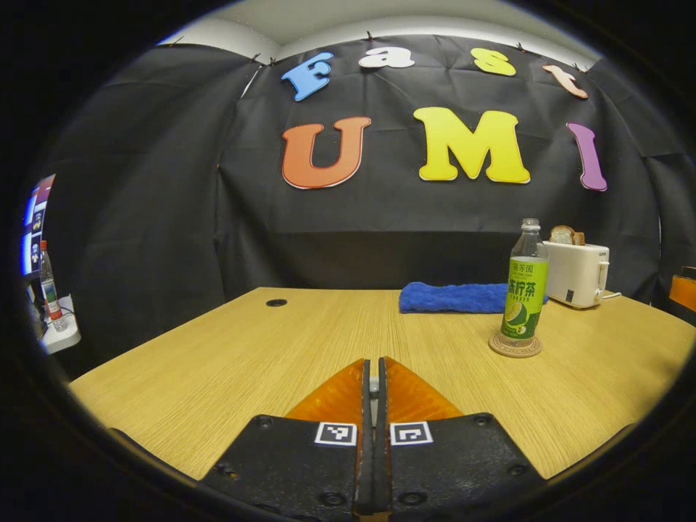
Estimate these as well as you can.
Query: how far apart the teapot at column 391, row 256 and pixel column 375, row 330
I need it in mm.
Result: can't see any teapot
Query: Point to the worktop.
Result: column 235, row 362
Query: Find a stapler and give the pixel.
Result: stapler not found
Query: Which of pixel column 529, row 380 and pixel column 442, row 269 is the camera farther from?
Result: pixel column 442, row 269
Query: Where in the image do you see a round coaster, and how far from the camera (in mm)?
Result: column 515, row 346, 239 millimeters
